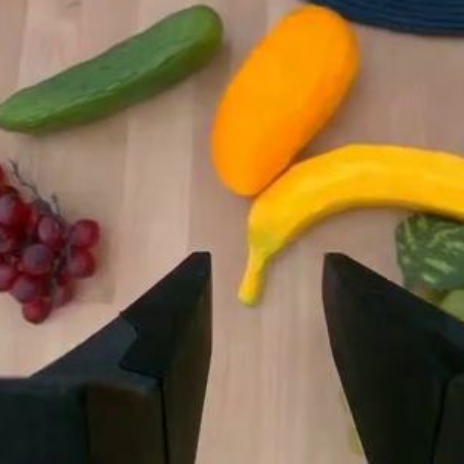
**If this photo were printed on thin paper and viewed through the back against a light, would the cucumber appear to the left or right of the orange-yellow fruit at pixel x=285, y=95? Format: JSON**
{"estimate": "right"}

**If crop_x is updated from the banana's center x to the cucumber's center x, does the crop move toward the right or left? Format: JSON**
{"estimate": "left"}

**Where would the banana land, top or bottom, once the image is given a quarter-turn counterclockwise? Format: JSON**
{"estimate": "top"}

